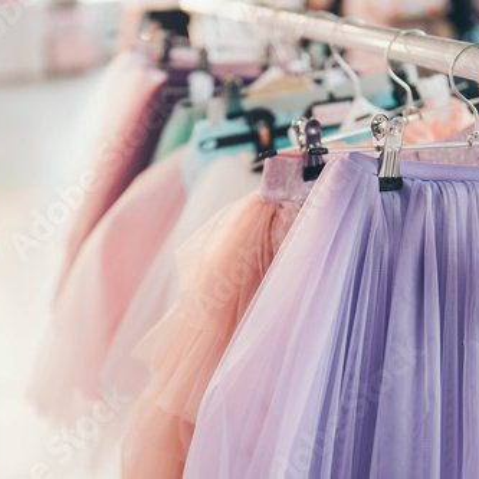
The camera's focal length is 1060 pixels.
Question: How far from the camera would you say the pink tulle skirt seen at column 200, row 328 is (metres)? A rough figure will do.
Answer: About 0.98 m

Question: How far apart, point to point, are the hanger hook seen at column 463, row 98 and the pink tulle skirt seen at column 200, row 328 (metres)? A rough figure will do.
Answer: About 0.32 m

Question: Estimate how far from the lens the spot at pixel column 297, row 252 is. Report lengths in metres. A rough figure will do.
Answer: About 0.86 m

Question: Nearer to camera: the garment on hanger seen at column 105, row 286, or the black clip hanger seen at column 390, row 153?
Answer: The black clip hanger

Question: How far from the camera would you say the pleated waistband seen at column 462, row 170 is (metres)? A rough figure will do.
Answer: About 0.89 m

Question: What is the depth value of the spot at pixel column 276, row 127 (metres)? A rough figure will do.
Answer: About 1.17 m

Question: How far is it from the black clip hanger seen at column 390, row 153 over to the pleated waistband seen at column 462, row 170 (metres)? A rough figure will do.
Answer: About 0.07 m

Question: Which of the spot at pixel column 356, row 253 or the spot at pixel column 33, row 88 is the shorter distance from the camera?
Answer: The spot at pixel column 356, row 253

